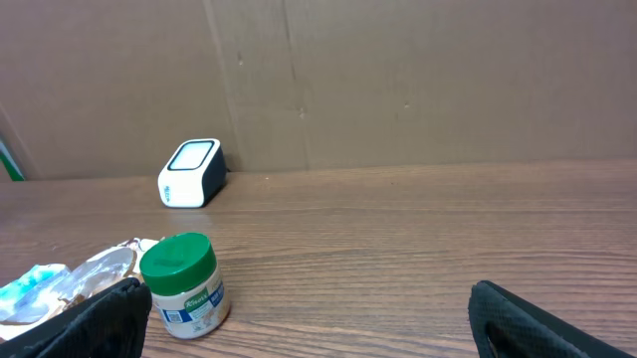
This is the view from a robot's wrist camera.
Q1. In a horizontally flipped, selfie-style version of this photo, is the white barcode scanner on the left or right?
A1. right

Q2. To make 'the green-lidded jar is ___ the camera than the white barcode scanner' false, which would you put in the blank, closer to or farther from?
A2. farther from

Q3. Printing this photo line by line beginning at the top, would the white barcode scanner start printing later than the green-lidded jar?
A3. no

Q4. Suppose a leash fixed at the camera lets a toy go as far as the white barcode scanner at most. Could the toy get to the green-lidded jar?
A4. yes

